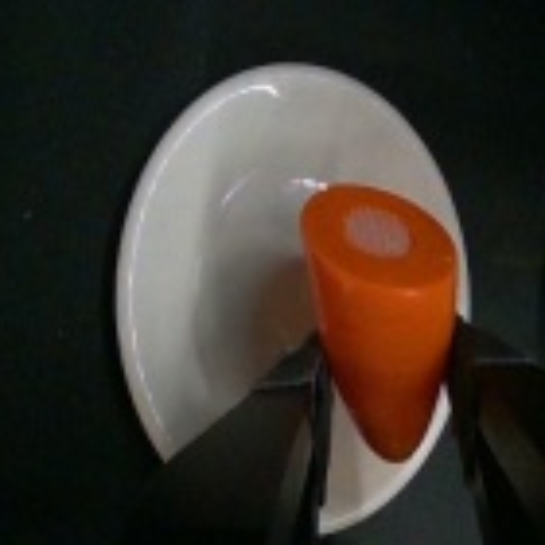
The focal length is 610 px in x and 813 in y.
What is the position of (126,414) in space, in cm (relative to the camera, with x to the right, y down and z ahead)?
(-3.9, 2.9, 17.1)

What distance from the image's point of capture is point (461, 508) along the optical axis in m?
0.176

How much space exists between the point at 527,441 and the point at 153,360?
0.108m

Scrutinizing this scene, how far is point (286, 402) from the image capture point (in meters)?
0.107

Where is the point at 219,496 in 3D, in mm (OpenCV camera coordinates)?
(-7, 23, 84)

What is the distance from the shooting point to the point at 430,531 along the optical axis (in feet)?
0.572

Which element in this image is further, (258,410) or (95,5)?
(95,5)

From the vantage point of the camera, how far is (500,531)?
10.9 cm

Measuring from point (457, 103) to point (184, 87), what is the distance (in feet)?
0.275

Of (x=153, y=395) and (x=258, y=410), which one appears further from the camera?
(x=153, y=395)

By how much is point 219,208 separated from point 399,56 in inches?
2.63

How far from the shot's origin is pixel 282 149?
0.585 ft

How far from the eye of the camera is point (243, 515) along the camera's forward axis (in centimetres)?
8.0

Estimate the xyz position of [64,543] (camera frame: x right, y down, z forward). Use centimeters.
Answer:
(-5.3, 5.3, 16.6)

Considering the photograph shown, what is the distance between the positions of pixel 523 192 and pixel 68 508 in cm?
15.0

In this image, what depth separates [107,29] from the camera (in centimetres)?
18.0

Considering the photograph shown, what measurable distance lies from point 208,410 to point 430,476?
66 mm

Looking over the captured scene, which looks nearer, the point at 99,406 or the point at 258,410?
the point at 258,410

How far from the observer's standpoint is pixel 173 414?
6.60 inches

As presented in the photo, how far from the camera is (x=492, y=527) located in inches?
4.34

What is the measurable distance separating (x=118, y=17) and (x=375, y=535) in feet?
0.435
